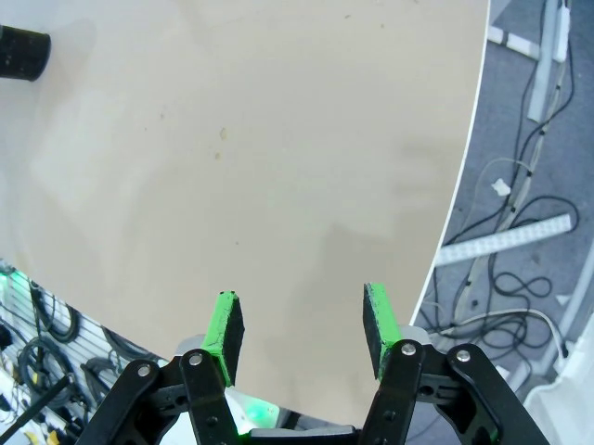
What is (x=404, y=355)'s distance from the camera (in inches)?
3.80

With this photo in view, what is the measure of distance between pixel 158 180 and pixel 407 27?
29.7 centimetres

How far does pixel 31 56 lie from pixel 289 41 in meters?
0.387

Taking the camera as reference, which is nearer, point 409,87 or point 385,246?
point 409,87

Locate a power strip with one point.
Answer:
[506,241]

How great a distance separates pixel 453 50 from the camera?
0.251m

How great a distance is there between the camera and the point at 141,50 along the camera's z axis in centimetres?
32.0

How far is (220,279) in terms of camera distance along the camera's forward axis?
0.348 metres

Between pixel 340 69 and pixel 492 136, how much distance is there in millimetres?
1002

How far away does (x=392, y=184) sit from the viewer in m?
0.289

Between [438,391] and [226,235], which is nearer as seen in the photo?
[438,391]

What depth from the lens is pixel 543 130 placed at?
0.961m

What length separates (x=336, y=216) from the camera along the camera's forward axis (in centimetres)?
30.6

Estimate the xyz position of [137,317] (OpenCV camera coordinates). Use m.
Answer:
(-0.206, 0.114, 0.390)

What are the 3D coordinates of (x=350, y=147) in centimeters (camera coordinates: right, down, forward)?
(4.7, -7.2, 29.1)

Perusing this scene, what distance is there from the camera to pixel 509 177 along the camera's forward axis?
103.0 cm

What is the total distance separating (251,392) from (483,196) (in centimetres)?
104.6

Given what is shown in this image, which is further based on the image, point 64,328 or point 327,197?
point 64,328
